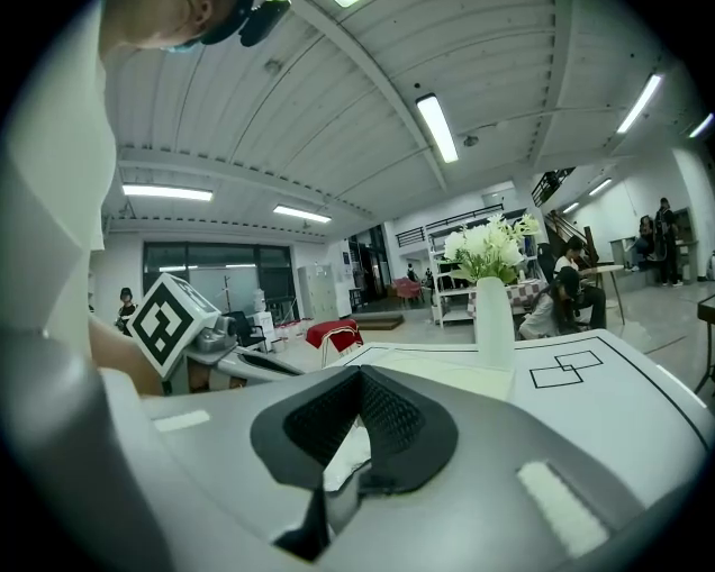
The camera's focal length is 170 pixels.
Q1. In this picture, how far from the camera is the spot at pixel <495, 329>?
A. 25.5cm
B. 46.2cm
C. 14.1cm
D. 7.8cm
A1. A

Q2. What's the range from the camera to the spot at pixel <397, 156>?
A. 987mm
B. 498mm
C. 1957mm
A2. C

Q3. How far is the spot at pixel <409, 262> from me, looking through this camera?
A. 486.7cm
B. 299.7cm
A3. A

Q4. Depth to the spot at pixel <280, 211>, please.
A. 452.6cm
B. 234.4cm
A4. B

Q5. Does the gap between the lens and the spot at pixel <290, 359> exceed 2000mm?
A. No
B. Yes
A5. B

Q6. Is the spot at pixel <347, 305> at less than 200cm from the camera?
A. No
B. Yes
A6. A

